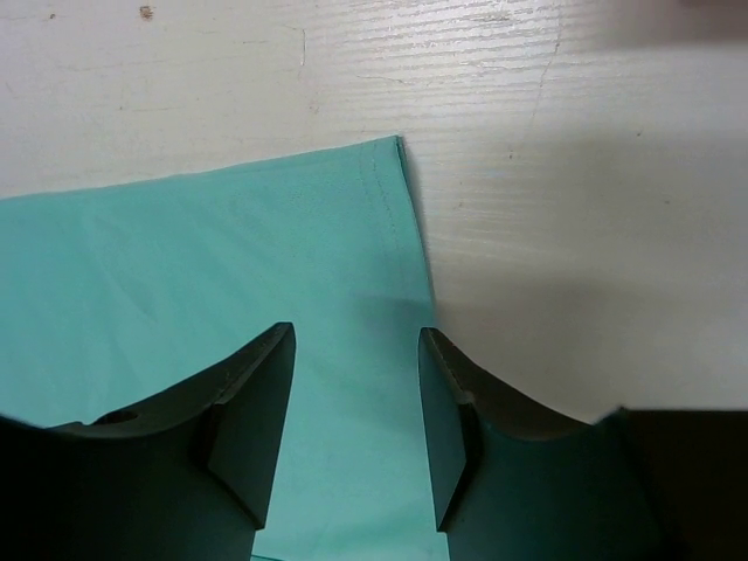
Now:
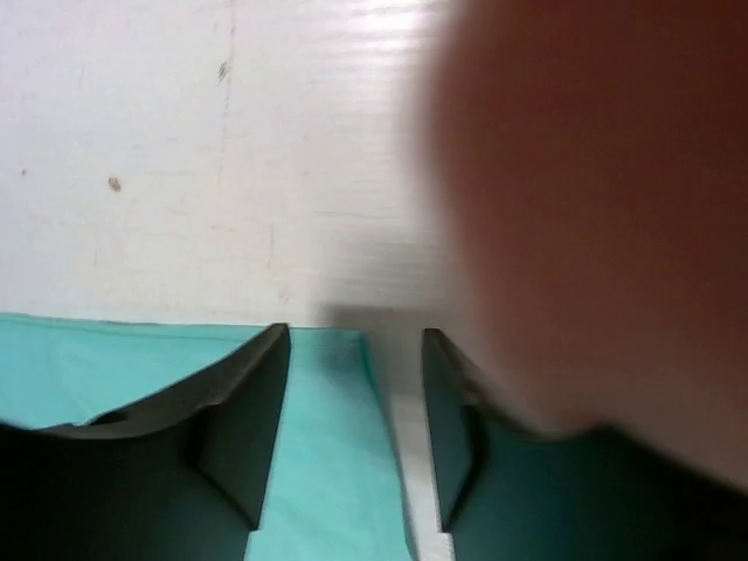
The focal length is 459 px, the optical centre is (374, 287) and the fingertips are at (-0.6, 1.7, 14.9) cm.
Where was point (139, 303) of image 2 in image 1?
[166, 144]
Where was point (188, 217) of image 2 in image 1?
[220, 37]
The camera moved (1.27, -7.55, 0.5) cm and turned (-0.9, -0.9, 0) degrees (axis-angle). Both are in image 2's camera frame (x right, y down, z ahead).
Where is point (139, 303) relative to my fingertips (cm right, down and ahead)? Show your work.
Match in image 1: (166, 144)
Lens distortion: small
Corrected for the turn = (166, 144) rotated by (0.9, 0.9, 0) degrees = (174, 137)
Disparity in y = 137 - 303 = -166 px
Pixels from centre = 137 - 287 = -150 px
Depth = (focal length * move down - pixels from centre * move ahead) / disparity = (459 * (-7.55) - (-150) * 0.5) / (-166) = (-3465.45 - (-75)) / (-166) = -3390.45 / (-166) = 20.4 cm
Right of the camera = (x - centre x) * depth / focal length = (139 - 374) * 20.4 / 459 = -10.4 cm
Down from the camera = (y - centre y) * depth / focal length = (303 - 287) * 20.4 / 459 = 0.7 cm
From the fingertips = (right, down, depth) - fingertips = (-10.4, 0.7, 20.4) - (-0.6, 1.7, 14.9) = (-9.8, -1.0, 5.5) cm
If I closed now, would that point be between the fingertips? no
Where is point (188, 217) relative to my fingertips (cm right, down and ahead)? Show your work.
Match in image 1: (220, 37)
Lens distortion: small
Corrected for the turn = (220, 37) rotated by (0.9, 0.9, 0) degrees = (227, 29)
Disparity in y = 29 - 217 = -188 px
Pixels from centre = 29 - 287 = -258 px
Depth = (focal length * move down - pixels from centre * move ahead) / disparity = (459 * (-7.55) - (-258) * 0.5) / (-188) = (-3465.45 - (-129)) / (-188) = -3336.45 / (-188) = 17.7 cm
Right of the camera = (x - centre x) * depth / focal length = (188 - 374) * 17.7 / 459 = -7.2 cm
Down from the camera = (y - centre y) * depth / focal length = (217 - 287) * 17.7 / 459 = -2.7 cm
From the fingertips = (right, down, depth) - fingertips = (-7.2, -2.7, 17.7) - (-0.6, 1.7, 14.9) = (-6.6, -4.4, 2.8) cm
If I closed now, would that point be between the fingertips? no
